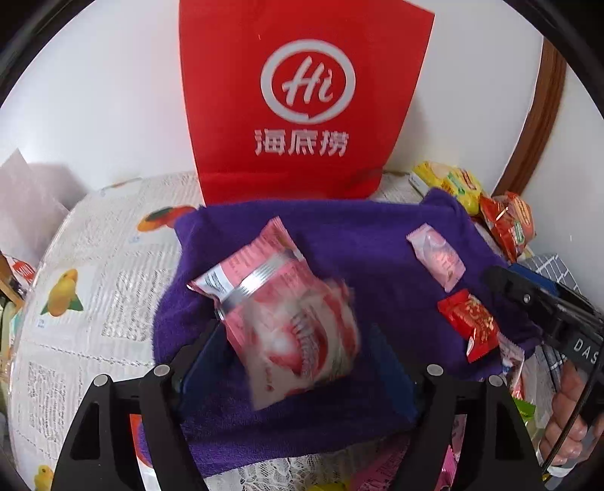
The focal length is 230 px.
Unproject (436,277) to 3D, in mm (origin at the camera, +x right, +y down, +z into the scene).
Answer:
(147, 16, 216)

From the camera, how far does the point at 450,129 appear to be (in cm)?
31.9

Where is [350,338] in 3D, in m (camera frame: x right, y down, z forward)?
(0.034, 0.050, 0.145)

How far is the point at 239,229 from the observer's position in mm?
214

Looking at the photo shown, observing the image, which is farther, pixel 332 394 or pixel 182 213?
pixel 182 213

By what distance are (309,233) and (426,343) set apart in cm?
15.5

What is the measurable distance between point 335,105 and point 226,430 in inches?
10.44

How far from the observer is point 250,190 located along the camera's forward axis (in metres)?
0.254

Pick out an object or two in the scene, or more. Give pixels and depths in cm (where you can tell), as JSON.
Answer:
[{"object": "pink lychee snack packet", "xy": [295, 332], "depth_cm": 13.6}, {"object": "counter", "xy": [94, 286]}, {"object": "purple towel", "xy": [359, 241], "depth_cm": 23.9}]

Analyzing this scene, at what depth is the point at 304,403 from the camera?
0.134 m

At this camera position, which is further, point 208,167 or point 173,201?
point 173,201

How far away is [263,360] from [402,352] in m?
0.089

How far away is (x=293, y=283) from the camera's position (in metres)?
0.144

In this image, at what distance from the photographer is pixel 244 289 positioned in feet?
0.463

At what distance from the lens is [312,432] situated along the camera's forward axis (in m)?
0.110

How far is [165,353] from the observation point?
11.2cm

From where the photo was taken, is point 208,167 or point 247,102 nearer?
point 247,102

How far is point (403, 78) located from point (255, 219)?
8.25 inches
